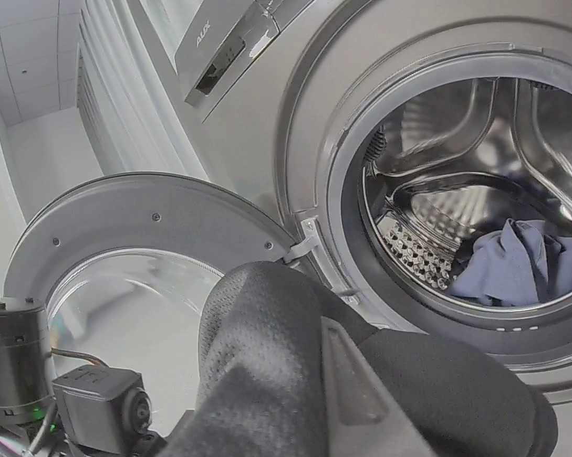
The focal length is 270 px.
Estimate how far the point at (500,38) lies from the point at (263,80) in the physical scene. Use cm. 22 cm
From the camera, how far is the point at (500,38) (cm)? 11 cm
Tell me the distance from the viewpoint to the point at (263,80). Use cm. 25 cm
